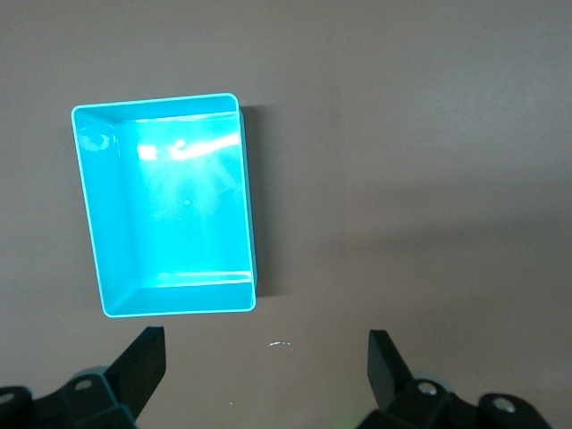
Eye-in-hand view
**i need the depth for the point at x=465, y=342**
Approx. 64.3 cm

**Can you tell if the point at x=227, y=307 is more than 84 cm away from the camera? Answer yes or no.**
No

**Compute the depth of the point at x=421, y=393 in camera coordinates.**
Approx. 10.3 cm

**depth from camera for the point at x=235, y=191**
Approx. 59.9 cm

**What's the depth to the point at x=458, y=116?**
Approx. 56.6 cm

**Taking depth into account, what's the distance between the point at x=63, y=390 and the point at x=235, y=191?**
Approx. 50.5 cm

